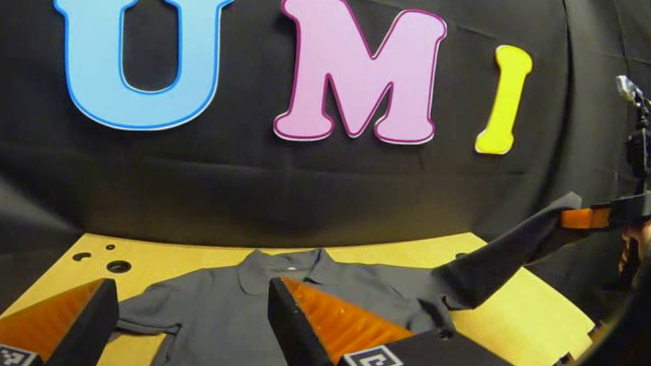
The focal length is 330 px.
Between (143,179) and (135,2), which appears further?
(143,179)

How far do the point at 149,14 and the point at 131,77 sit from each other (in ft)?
0.437

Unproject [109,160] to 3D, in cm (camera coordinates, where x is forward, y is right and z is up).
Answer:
(51.6, -40.8, 4.1)

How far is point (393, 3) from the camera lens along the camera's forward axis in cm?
55.3

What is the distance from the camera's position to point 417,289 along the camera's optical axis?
66.4 cm

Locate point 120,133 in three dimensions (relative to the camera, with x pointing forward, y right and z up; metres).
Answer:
(0.493, -0.367, 0.097)

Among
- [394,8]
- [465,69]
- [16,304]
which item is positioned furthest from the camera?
[465,69]

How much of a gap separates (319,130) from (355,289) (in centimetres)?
36.0

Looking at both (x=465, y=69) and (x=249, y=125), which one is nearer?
(x=249, y=125)

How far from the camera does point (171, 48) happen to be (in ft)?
1.493

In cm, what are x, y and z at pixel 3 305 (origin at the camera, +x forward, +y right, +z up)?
(46.8, -74.9, -42.7)

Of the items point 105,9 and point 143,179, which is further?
point 143,179

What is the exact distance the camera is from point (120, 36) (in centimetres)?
41.1

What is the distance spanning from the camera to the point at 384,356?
0.287 feet

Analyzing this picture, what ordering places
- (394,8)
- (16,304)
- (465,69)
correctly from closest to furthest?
(16,304) < (394,8) < (465,69)

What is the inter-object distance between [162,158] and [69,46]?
30.3 centimetres

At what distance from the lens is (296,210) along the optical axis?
68.6cm

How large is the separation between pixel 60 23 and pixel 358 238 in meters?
0.824

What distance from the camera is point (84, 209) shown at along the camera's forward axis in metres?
0.575

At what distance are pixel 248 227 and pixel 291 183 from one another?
0.508 feet

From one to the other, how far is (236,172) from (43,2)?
537 mm

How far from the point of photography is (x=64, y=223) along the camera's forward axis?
0.588 metres

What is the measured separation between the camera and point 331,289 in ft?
2.032
